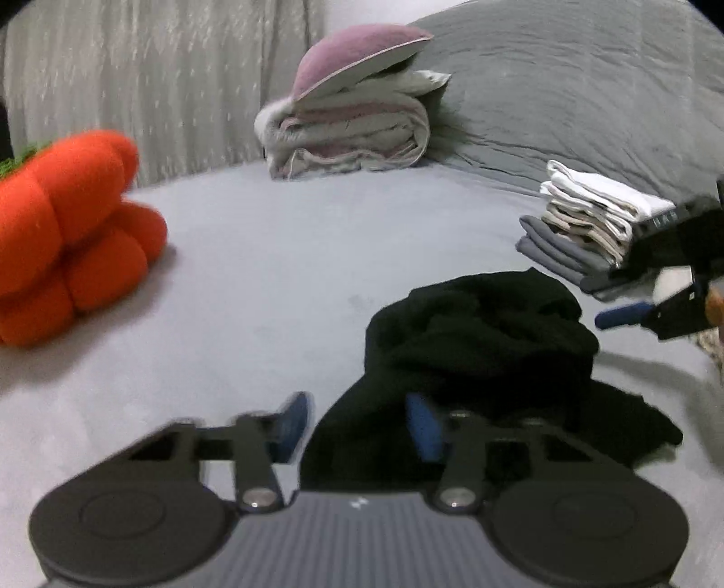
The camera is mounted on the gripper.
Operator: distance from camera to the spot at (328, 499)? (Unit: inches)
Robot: ~2.5 inches
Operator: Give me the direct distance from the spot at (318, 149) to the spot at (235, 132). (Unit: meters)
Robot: ~1.539 meters
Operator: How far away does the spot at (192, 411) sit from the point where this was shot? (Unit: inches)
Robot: ~9.2 inches
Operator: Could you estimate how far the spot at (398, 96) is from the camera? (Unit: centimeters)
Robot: ~87.4 centimeters
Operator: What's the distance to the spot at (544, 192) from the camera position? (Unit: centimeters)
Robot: ~41.9 centimeters
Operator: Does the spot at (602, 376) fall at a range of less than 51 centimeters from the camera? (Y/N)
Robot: Y
